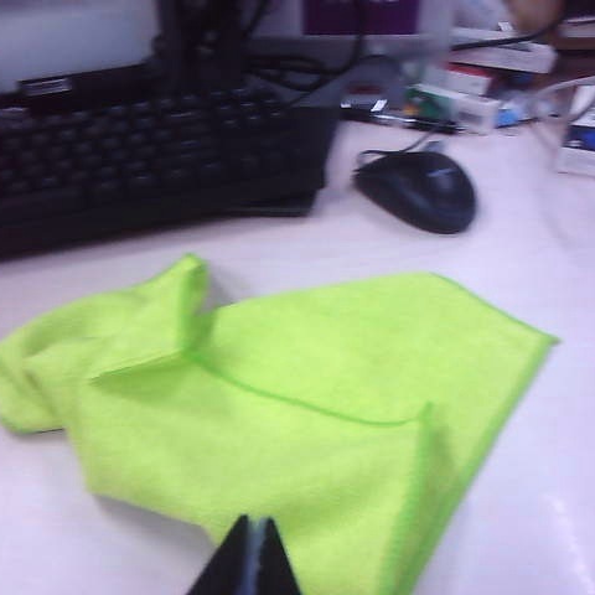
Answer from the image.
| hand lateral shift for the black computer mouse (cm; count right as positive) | +8.3 |
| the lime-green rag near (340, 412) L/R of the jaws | right |
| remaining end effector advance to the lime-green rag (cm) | 13.6 |
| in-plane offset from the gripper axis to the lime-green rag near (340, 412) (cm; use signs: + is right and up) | +2.2, -9.1 |
